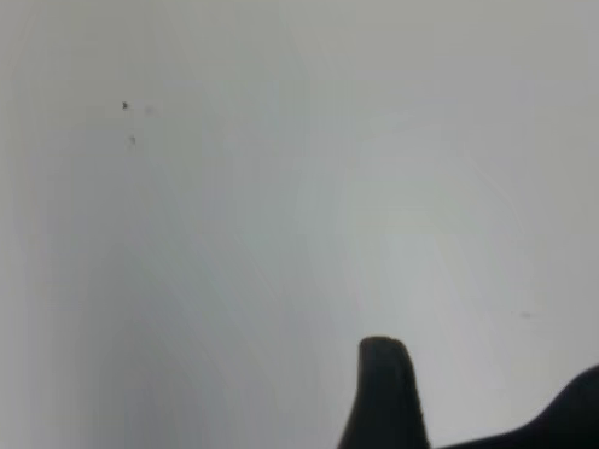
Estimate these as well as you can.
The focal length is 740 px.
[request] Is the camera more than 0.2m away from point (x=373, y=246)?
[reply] Yes
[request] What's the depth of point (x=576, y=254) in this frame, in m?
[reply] Depth: 0.445m.
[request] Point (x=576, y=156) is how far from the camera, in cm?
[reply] Approximately 45.2cm.
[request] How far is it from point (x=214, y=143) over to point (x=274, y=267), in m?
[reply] 0.085m
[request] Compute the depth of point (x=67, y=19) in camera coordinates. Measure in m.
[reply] It's about 0.463m away.
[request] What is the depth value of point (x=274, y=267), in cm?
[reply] About 44.5cm.
